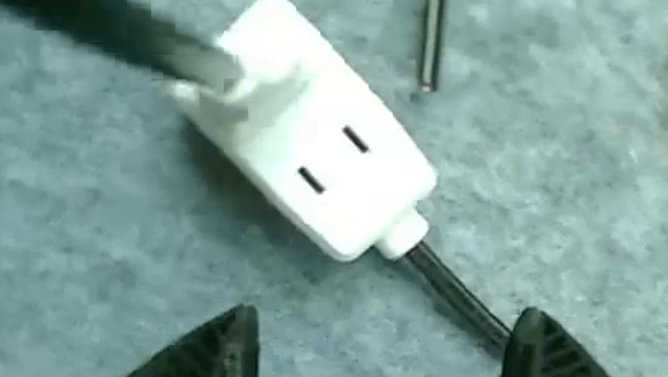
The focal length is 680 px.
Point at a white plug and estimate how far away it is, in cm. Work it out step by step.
Location: (304, 127)
Edges: (264, 193), (369, 90)
Apparent span = √((369 - 264)² + (193 - 90)²) = 147 px
Actual span ≈ 2.8 cm
Depth = focal length · actual span / apparent span = 680 · 2.8 / 147 = 13.0 cm
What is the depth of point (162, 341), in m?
0.158
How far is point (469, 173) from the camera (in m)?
0.154
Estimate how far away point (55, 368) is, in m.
0.158
